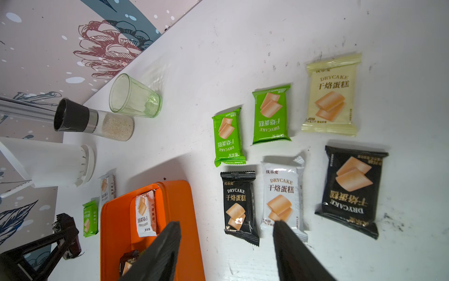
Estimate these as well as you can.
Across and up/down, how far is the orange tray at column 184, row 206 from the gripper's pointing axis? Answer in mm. left by 66 millimetres, down by 117 millimetres
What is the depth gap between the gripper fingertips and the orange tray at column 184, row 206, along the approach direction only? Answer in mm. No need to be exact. 119 millimetres
